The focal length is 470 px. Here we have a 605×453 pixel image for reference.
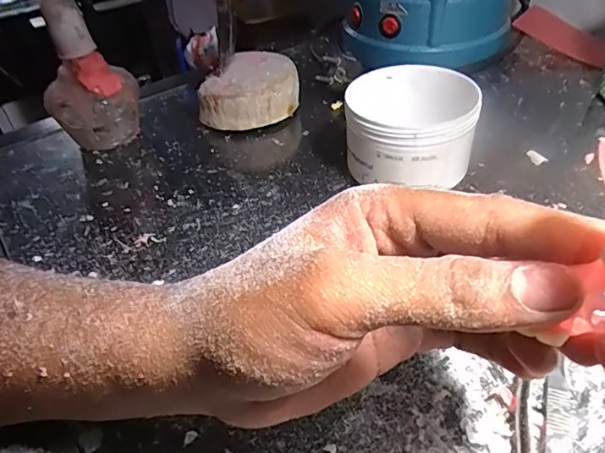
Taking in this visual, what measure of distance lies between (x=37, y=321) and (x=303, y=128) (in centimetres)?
30.2

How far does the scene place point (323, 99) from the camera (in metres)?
0.45

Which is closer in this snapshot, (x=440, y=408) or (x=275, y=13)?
(x=440, y=408)

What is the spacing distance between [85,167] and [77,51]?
0.09 m

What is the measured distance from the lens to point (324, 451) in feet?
0.69

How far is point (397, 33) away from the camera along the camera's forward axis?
0.45 m

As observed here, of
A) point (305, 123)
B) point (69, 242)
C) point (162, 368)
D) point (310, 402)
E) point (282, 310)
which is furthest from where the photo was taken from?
point (305, 123)

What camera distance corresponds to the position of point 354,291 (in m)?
0.13

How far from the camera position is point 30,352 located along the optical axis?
17.5 centimetres

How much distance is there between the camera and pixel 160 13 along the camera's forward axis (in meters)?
0.80

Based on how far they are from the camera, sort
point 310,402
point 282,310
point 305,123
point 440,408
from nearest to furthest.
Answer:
1. point 282,310
2. point 310,402
3. point 440,408
4. point 305,123

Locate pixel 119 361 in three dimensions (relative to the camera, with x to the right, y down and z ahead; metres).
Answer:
(-0.063, 0.047, 0.164)

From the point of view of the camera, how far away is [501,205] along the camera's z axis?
0.457 ft

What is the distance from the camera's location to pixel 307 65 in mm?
527

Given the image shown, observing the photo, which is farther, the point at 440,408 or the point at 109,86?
the point at 109,86

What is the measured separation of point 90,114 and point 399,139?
0.839 ft

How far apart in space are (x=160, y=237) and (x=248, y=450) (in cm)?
16.5

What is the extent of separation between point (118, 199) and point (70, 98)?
9.7cm

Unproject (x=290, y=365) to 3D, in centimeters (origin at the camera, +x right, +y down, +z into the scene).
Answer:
(-0.3, 4.0, 13.4)

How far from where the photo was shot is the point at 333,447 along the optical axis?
213 millimetres

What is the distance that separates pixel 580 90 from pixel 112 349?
0.47m

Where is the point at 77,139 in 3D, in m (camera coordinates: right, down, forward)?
(-0.196, -0.076, 0.411)
